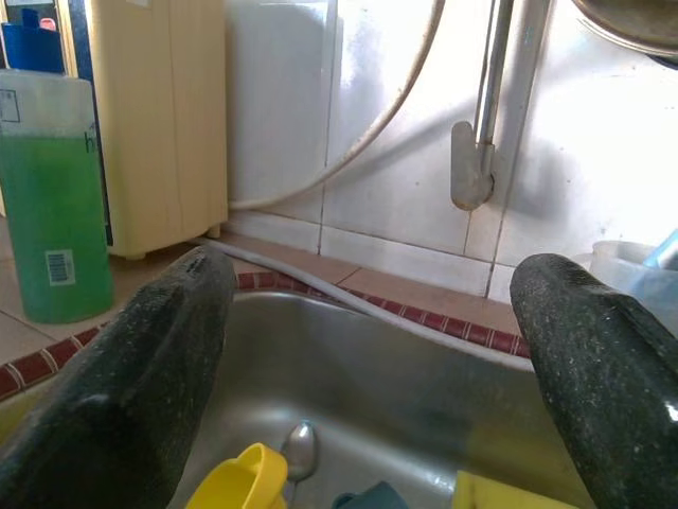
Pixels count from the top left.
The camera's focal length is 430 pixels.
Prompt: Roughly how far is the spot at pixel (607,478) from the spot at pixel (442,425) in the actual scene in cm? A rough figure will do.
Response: Roughly 33 centimetres in a straight line.

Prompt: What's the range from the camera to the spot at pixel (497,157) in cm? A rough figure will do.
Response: Looks like 38 centimetres.

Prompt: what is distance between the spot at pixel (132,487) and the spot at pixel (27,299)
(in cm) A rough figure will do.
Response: Estimated: 31 centimetres.

